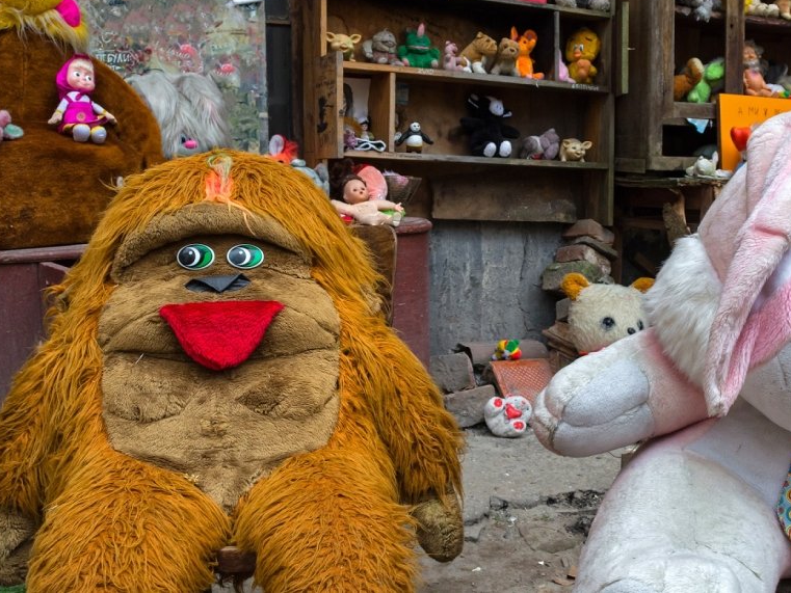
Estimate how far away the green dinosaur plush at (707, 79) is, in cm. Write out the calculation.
Edge pixels: (723, 57), (697, 103)
Real span ≈ 27.3 cm
Apparent span = √((723 - 697)² + (103 - 57)²) = 53 px
Focal length ≈ 1030 px
Depth = focal length × real span / apparent span = 1030 × 27.3 / 53 = 530.5 cm
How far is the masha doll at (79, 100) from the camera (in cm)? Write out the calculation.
Edge pixels: (82, 54), (82, 142)
Real span ≈ 27.7 cm
Apparent span = 142 - 54 = 88 px
Depth = focal length × real span / apparent span = 1030 × 27.7 / 88 = 324.2 cm
